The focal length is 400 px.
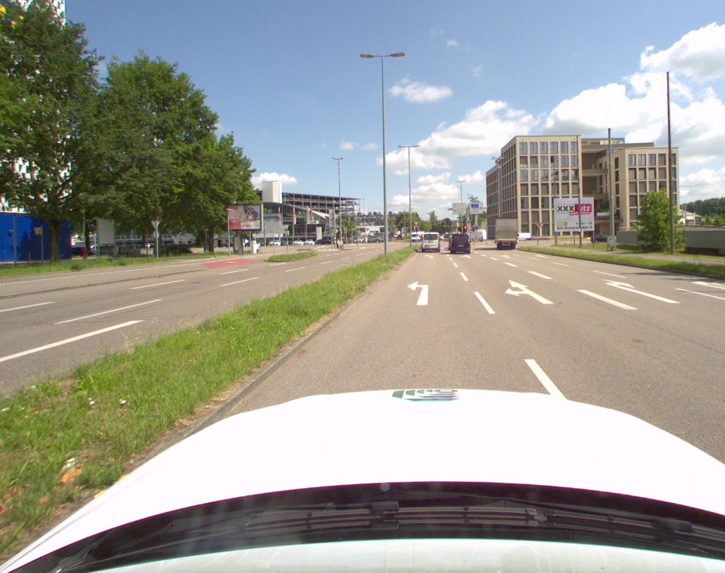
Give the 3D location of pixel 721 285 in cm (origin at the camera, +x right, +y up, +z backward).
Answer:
(1033, -4, -1034)

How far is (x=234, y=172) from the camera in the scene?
167 ft

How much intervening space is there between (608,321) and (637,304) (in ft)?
7.48

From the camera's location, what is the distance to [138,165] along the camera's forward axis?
31.5 m

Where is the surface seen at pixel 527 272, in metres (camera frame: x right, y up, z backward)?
(6.75, 0.52, -15.66)

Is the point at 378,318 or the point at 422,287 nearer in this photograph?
the point at 378,318

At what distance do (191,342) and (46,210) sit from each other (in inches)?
1224

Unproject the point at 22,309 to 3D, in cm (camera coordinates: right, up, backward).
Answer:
(-870, -49, -1210)

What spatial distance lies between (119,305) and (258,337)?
7.34 metres

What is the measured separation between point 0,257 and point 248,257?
859 inches

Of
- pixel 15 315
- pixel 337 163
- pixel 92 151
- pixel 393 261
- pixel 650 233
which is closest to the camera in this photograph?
pixel 15 315

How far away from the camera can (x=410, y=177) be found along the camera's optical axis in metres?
46.5

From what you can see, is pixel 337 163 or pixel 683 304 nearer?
pixel 683 304

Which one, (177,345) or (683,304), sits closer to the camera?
(177,345)

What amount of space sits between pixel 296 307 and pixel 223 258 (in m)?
34.9

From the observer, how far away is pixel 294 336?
5929 millimetres

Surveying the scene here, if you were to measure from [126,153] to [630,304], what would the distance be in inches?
1300

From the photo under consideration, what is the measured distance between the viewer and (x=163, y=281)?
19775 millimetres

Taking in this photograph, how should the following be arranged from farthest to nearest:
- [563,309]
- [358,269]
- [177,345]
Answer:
[358,269] > [563,309] > [177,345]

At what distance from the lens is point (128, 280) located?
20.9m

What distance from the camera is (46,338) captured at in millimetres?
7757

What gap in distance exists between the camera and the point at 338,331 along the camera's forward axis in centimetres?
692

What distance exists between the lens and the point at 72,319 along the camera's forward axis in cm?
960
